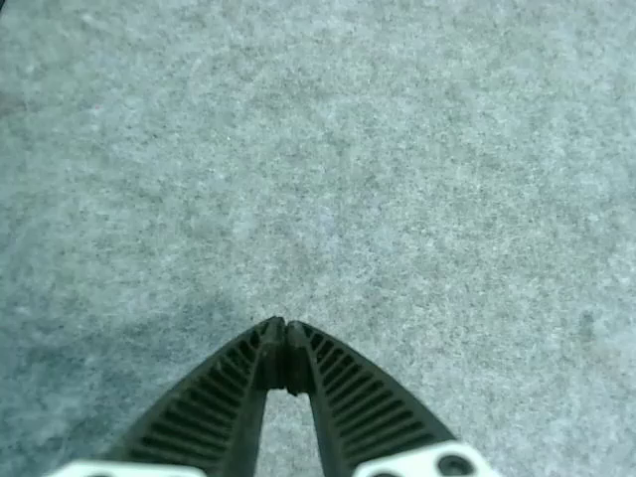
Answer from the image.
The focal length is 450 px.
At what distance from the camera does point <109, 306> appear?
0.14 m
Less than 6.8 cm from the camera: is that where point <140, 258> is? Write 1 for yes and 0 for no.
0
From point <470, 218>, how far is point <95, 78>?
0.15 m
